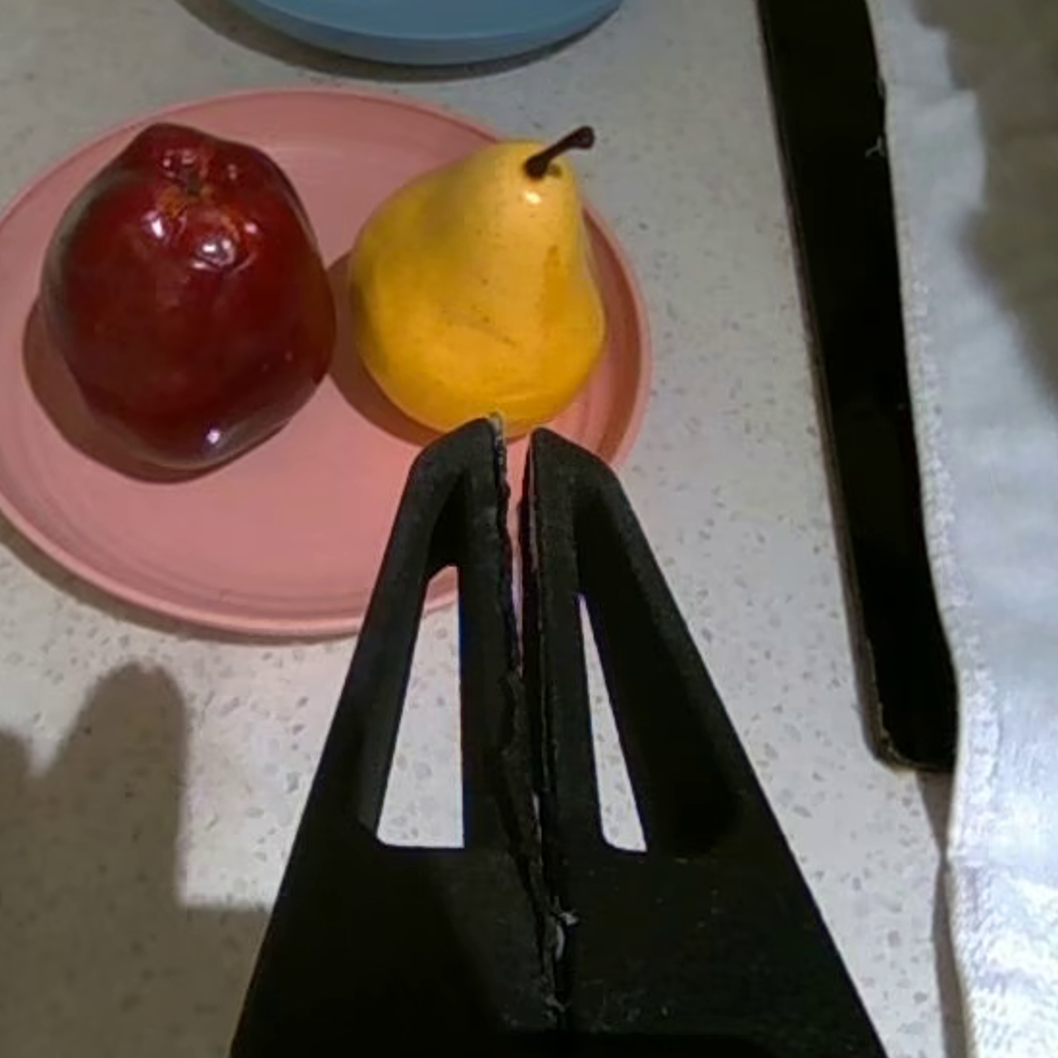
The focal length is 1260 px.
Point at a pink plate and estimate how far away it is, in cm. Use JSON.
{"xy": [239, 552], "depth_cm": 33.2}
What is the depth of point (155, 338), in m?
0.292
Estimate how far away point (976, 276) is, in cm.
40.9
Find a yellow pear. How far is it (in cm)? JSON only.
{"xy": [471, 276], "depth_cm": 30.9}
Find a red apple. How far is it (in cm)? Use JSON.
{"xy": [187, 311], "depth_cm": 28.9}
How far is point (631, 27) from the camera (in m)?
0.483
